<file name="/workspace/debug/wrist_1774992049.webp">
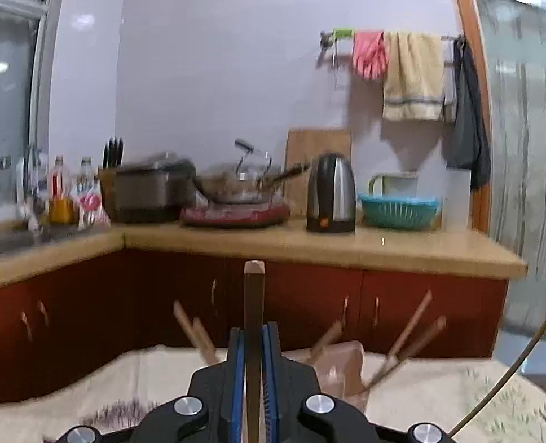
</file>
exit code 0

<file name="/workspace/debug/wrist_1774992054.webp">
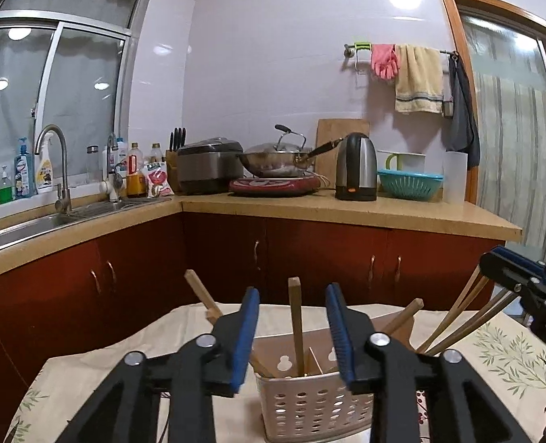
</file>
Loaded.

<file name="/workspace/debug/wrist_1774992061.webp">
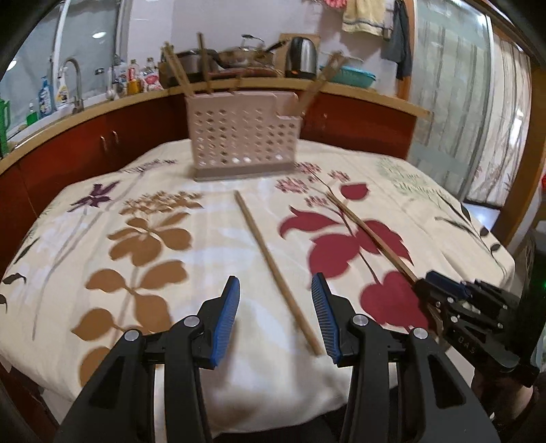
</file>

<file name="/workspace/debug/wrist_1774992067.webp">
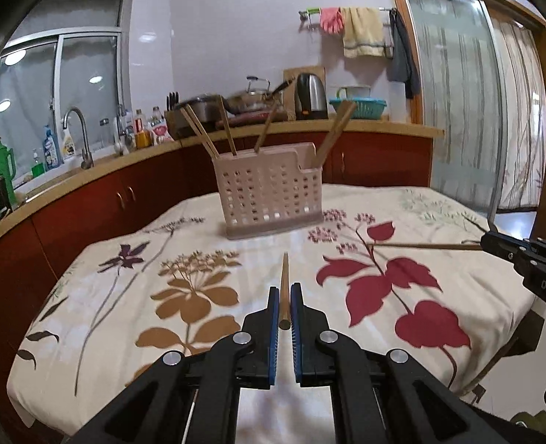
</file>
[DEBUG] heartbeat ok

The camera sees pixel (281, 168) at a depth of 14.3 inches.
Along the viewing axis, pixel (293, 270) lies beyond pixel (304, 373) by 9.7 inches.
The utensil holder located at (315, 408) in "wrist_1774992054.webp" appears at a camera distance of 7.3 inches.
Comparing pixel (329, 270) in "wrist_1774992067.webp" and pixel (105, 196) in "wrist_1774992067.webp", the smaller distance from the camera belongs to pixel (329, 270) in "wrist_1774992067.webp".
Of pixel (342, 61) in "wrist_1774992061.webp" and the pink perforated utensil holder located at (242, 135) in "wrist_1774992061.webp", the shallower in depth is pixel (342, 61) in "wrist_1774992061.webp".
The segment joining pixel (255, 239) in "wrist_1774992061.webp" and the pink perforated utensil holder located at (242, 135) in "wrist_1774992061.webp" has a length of 6.9 inches.
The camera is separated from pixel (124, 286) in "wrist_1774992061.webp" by 6.6 inches.
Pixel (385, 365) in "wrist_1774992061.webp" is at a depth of 2.0 inches.
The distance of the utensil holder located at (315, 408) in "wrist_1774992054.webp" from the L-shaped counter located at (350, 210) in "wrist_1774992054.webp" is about 20.6 inches.
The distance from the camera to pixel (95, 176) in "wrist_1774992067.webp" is 24.0 inches.
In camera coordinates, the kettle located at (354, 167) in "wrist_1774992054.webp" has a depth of 29.4 inches.
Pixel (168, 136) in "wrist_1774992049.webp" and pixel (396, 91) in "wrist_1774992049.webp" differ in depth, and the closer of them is pixel (396, 91) in "wrist_1774992049.webp".
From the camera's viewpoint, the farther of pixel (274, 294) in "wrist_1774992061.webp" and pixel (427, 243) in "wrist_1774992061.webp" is pixel (427, 243) in "wrist_1774992061.webp".
